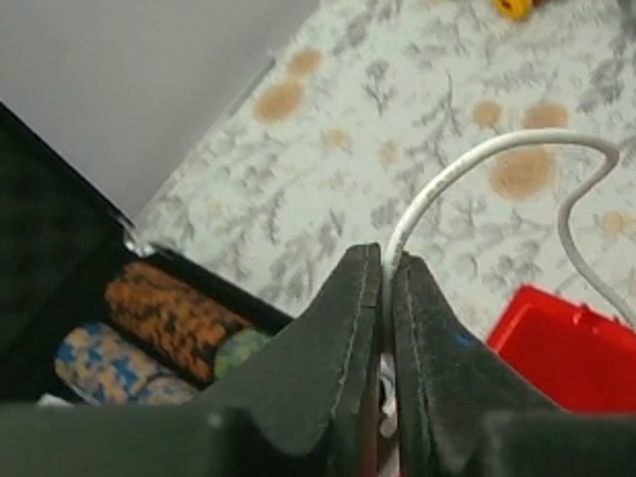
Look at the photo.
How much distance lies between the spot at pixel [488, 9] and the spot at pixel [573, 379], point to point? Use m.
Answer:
Estimated: 0.309 m.
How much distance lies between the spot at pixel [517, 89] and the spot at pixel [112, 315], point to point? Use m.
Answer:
Estimated: 0.284 m.
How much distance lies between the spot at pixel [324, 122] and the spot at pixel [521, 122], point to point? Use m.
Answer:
Estimated: 0.142 m.
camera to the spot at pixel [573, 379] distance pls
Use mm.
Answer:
The spot at pixel [573, 379] sits about 345 mm away.
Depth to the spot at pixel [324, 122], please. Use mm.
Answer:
I'd say 562 mm.
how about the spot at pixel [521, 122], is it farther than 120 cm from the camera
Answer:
no
